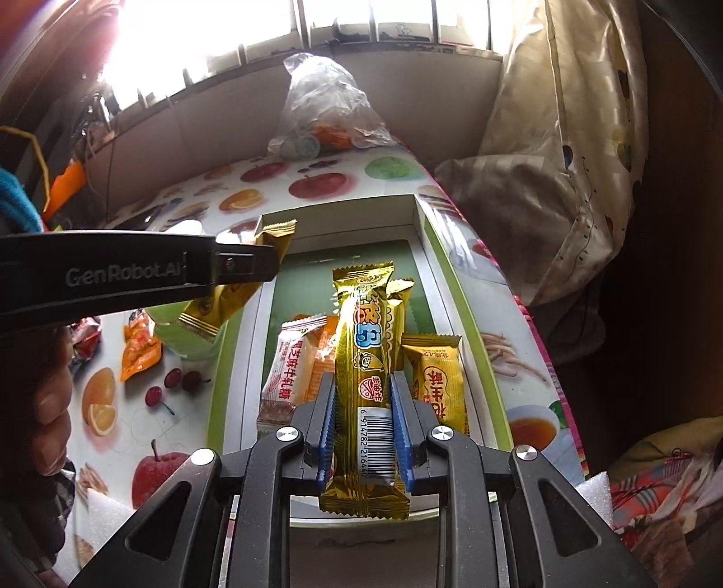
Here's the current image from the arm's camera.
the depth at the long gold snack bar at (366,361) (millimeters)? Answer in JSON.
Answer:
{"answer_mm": 114}
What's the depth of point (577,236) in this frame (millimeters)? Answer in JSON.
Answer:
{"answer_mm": 385}
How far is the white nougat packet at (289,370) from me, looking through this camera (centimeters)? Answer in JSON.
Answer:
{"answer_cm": 14.6}
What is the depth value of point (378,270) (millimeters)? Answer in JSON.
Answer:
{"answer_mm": 159}
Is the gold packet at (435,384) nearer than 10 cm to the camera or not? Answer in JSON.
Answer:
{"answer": false}
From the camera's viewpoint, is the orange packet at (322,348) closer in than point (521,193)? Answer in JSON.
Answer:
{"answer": true}
